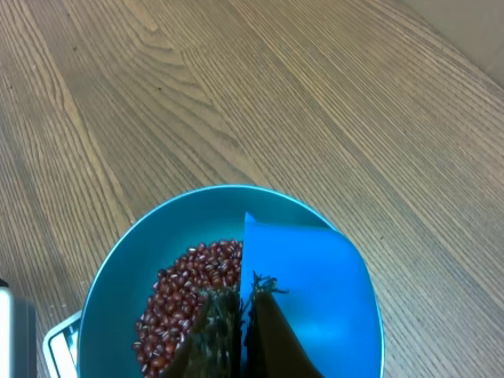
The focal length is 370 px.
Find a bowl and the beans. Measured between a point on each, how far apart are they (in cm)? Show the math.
Bowl: at (117, 281), depth ≈ 23.2 cm
Beans: at (186, 292), depth ≈ 25.7 cm
Difference in the image plane ≈ 4.2 cm
Depth difference = 25.7 - 23.2 = 2.5 cm
Straight-line distance = √(difference in the image plane² + depth difference²) = √(4.2² + 2.5²) = 4.9 cm
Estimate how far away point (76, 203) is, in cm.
35.0
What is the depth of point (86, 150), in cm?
37.4
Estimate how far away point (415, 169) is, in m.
0.341
